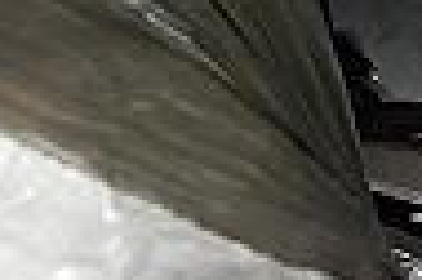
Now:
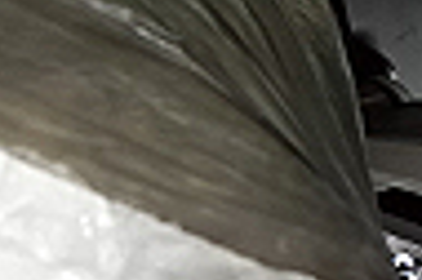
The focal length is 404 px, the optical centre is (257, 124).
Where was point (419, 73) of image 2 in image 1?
[400, 74]
